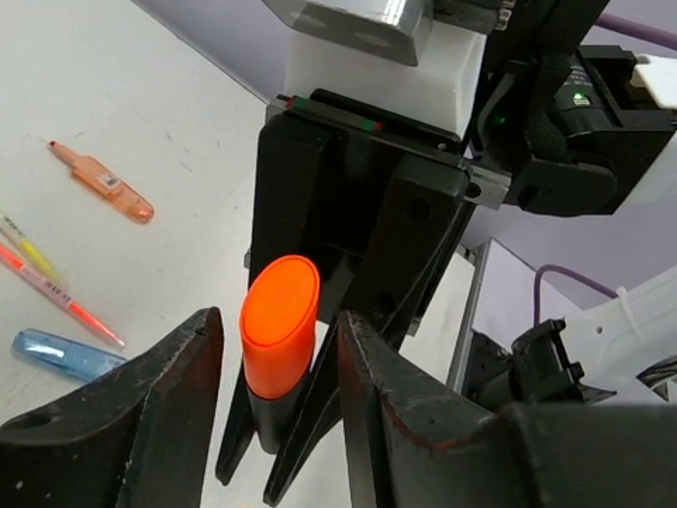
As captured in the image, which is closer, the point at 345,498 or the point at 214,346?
the point at 214,346

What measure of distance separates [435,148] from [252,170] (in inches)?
19.16

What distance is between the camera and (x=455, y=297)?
713 mm

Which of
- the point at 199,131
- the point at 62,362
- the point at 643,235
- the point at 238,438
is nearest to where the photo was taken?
the point at 238,438

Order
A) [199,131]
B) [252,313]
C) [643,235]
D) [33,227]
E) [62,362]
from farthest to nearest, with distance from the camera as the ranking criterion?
[643,235]
[199,131]
[33,227]
[62,362]
[252,313]

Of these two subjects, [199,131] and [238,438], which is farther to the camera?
[199,131]

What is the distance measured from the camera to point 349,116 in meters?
0.171

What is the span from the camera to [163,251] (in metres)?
0.509

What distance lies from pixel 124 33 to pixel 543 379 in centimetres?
60.7

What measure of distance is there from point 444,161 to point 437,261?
40 mm

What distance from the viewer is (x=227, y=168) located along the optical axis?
2.031ft

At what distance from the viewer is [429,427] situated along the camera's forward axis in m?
0.073

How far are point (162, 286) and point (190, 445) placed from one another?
397mm

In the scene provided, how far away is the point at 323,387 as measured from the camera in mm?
178

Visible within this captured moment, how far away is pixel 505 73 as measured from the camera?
0.798 ft

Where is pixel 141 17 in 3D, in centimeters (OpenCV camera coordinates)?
(-25.2, -30.3, 68.9)

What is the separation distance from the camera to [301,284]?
13.0cm

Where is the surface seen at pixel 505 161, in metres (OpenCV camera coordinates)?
(0.075, -0.042, 0.256)

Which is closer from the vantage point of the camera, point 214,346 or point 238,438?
point 214,346

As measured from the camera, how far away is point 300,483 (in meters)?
0.456

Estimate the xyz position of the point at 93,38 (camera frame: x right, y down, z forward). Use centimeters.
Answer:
(-28.4, -25.0, 62.0)

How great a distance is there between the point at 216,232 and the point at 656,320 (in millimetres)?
399

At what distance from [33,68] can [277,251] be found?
19.99 inches
